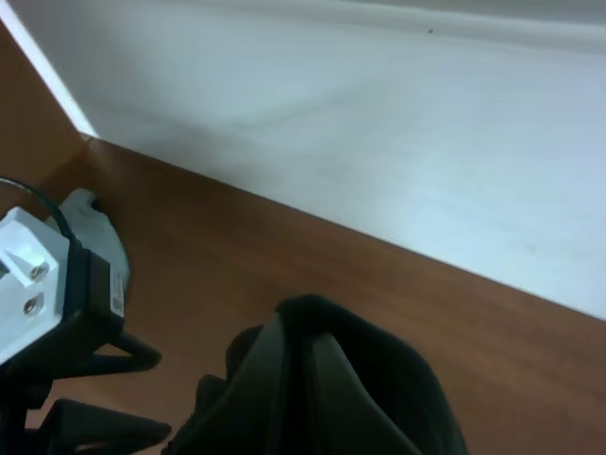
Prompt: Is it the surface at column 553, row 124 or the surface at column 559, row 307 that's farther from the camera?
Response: The surface at column 559, row 307

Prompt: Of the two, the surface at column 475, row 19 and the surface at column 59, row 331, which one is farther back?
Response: The surface at column 475, row 19

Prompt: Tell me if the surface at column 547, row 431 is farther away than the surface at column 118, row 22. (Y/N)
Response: N

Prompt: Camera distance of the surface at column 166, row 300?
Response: Around 68.2 centimeters

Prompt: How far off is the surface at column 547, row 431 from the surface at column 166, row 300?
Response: Around 56.9 centimeters

